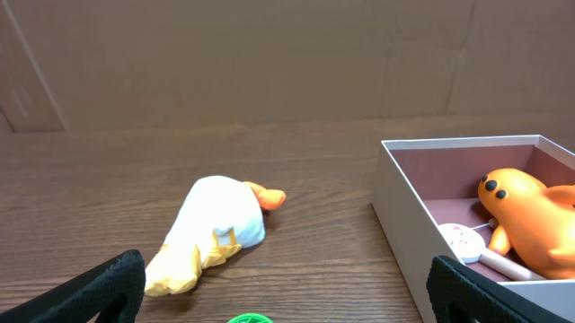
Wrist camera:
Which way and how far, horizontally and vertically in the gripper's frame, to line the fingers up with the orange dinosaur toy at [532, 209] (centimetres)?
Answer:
23.8 centimetres right; 9.3 centimetres down
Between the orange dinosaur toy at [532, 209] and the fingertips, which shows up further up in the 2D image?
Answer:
the orange dinosaur toy at [532, 209]
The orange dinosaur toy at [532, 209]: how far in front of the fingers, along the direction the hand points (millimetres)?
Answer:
approx. 163 millimetres
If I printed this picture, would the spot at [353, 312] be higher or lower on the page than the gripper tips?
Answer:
lower
